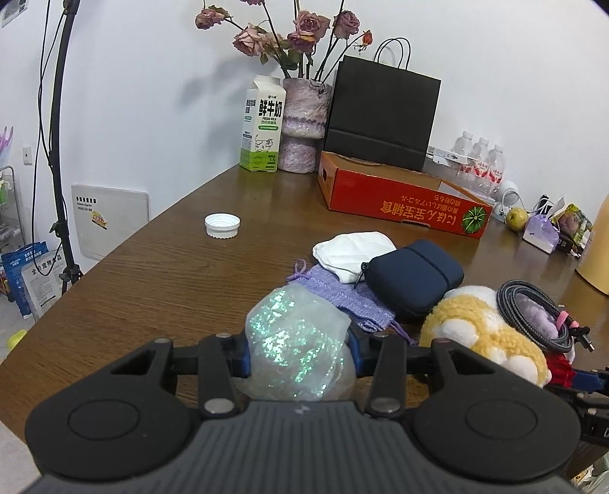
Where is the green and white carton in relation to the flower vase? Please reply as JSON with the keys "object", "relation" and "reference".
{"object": "green and white carton", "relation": "next to", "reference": "flower vase"}
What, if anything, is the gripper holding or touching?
The gripper appears to be holding a translucent, iridescent, glittery pouch.
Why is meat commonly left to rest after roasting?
Resting allows the juices to redistribute, so that fewer are lost when the meat is carved.
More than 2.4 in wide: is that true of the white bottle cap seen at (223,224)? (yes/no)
No
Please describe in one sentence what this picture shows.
A robotic gripper is positioned at a brown wooden table that holds various items, including a vase of flowers, a carton, a red box, a black paper bag, and several soft objects.
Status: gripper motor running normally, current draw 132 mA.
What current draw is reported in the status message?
The reported current draw is 132 mA.
